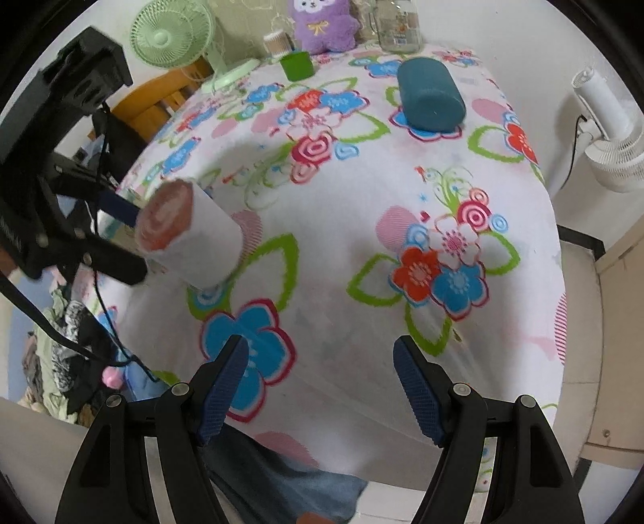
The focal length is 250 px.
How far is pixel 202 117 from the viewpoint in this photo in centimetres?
37.4

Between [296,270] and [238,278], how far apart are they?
0.05 m

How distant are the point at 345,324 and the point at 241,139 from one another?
0.28 m

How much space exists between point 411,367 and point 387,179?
0.514ft

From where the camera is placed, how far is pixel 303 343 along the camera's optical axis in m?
0.16

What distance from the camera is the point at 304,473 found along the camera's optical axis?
0.754ft

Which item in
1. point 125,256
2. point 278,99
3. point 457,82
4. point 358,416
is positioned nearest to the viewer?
point 125,256

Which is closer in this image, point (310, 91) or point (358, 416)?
point (358, 416)

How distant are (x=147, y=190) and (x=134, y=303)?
0.21 metres

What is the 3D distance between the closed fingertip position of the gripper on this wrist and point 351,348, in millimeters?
30

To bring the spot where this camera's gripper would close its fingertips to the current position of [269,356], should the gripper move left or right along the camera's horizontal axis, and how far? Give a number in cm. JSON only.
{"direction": "left", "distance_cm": 3.6}

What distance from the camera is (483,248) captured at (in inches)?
5.85

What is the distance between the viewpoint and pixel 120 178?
743 millimetres

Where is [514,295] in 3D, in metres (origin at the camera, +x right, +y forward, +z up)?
(0.132, 0.130, -0.014)

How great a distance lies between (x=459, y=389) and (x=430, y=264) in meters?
0.10

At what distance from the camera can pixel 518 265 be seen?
0.445 feet

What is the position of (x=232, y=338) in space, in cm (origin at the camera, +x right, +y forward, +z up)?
(-4.1, 10.9, -3.0)

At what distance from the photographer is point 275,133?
26.5cm

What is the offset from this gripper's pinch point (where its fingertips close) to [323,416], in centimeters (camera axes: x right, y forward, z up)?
(0.1, 0.8, -5.2)

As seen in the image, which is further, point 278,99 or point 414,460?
point 278,99

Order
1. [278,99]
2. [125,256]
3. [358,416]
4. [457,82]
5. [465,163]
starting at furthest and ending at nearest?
[278,99], [457,82], [465,163], [358,416], [125,256]

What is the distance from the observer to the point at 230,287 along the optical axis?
0.634ft

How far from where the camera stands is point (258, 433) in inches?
5.57

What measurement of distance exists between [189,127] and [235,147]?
215 millimetres

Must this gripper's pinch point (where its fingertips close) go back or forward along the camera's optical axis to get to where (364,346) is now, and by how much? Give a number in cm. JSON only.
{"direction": "forward", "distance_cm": 2.0}

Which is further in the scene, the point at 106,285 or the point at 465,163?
the point at 106,285

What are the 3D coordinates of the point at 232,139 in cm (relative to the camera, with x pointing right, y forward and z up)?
(-12.2, 29.1, 18.8)
